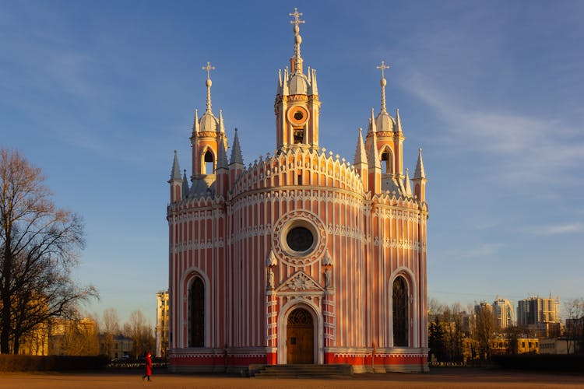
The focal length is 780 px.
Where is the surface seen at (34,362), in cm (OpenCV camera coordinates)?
(-1709, 1119, 5200)

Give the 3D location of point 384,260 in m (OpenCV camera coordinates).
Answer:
(6.97, 4.97, 59.16)

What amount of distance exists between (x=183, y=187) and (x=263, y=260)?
43.4ft

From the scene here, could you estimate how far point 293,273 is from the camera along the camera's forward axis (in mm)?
52719

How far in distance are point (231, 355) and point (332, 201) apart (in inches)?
515

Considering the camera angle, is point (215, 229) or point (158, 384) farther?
point (215, 229)

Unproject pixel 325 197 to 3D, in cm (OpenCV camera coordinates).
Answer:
(227, 19, 5381)

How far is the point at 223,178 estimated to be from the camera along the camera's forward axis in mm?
58812

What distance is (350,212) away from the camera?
2169 inches

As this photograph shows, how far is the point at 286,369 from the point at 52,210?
19777mm

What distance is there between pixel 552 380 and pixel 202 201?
28.5 meters

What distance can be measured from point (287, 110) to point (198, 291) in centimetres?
1531

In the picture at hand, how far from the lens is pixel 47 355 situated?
5434 centimetres

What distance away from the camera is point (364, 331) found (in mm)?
55500

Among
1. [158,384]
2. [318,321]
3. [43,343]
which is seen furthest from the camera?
[43,343]

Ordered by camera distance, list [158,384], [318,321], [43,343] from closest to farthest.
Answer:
1. [158,384]
2. [318,321]
3. [43,343]

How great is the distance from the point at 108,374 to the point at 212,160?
20.6m

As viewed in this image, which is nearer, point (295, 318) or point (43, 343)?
point (295, 318)

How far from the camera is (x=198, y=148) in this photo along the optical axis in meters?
66.0

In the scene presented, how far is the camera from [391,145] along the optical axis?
2584 inches

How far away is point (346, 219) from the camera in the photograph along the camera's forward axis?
2147 inches

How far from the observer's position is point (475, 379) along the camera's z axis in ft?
147

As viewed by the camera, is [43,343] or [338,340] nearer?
[338,340]
